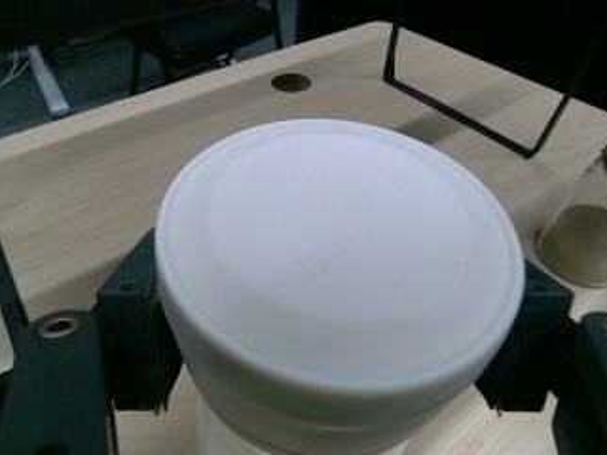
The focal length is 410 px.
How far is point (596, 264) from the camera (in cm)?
28.5
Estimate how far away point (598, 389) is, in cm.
5.8
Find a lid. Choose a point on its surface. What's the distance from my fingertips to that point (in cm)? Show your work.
Where the fingertips would meet: at (314, 255), depth ≈ 11.4 cm
Lid: at (340, 256), depth ≈ 6.9 cm
Ahead = object depth − fingertip depth = 6.9 − 11.4 = -4.5 cm
Right of the fingertips ≈ 0.1 cm
Down from the fingertips ≈ -0.3 cm
Total distance = √(ahead² + right² + down²) = √((-4.5)² + 0.1² + (-0.3)²) = 4.5 cm
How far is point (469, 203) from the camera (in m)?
0.079
